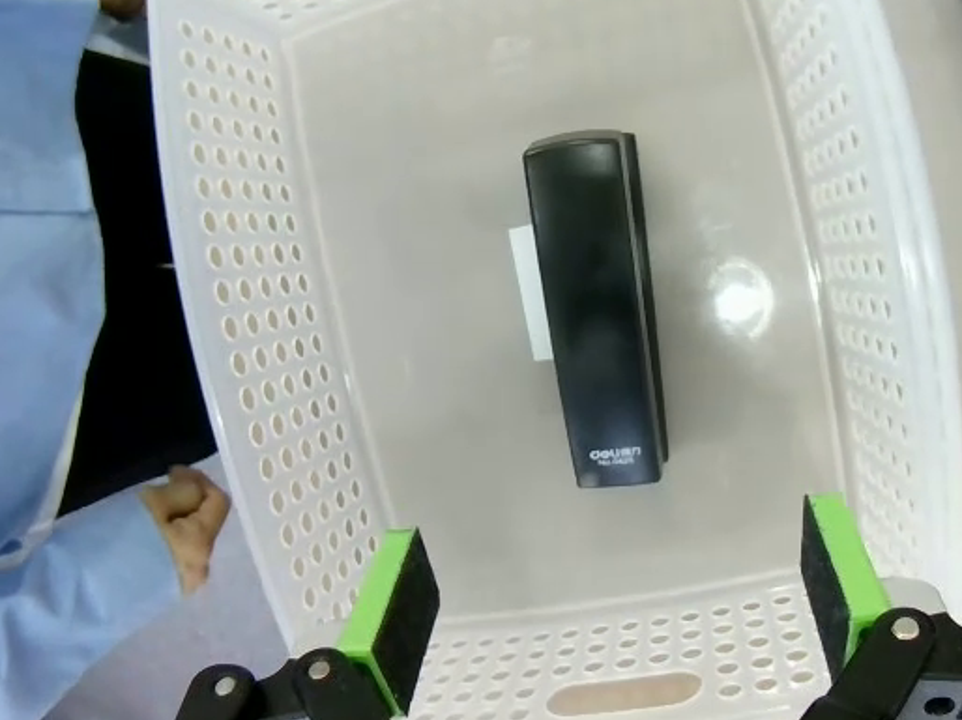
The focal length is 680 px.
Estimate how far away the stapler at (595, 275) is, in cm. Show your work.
True span ≈ 11.0 cm
Opposite edges: (576, 132), (623, 485)
Span in pixels = sqrt((623 - 576)^2 + (485 - 132)^2) = 356 px
Depth = focal length * true span / span in pixels = 680 * 11.0 / 356 = 21.0 cm
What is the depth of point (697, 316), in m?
0.241
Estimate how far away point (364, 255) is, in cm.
25.5
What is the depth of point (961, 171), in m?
0.220
